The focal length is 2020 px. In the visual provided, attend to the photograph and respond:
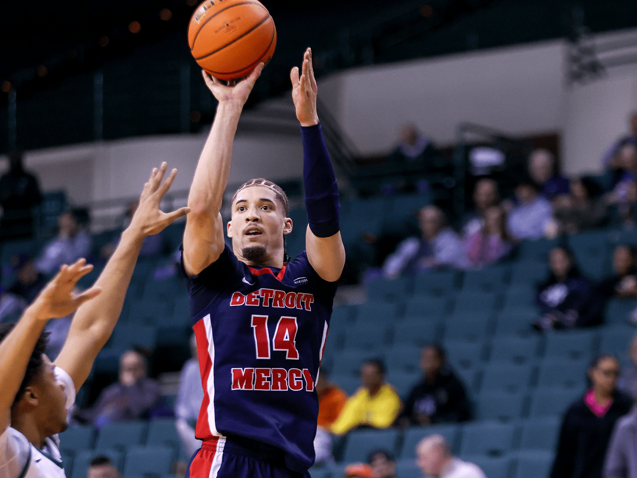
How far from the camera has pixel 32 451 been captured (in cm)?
493

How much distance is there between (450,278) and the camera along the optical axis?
18.8 m

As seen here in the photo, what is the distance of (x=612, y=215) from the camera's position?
63.0ft

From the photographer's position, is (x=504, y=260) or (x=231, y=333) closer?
(x=231, y=333)

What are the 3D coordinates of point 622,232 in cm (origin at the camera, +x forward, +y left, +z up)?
(1822, -273, 6)

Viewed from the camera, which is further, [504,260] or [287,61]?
[287,61]

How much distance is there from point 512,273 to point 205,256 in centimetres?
1244

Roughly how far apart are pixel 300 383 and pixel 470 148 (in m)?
19.3

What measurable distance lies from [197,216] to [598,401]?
22.6ft

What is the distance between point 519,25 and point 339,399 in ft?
46.5

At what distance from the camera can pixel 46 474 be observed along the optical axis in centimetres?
496

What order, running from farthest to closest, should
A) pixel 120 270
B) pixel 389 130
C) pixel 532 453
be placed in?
pixel 389 130 > pixel 532 453 > pixel 120 270

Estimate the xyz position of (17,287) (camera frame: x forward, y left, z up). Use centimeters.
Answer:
(2161, 322, -52)

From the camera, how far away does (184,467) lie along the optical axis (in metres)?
14.7

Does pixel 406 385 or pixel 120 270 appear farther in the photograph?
pixel 406 385

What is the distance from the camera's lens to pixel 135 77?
29929mm

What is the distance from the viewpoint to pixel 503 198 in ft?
75.8

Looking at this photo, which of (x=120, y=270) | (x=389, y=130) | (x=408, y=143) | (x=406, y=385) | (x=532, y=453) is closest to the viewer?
(x=120, y=270)

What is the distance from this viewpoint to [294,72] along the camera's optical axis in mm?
6312

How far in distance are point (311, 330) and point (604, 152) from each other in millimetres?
18826

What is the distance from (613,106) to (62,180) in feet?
29.3

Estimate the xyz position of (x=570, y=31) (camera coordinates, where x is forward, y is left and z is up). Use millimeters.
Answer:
(24349, -3034, 2492)

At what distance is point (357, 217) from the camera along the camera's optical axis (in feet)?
71.7
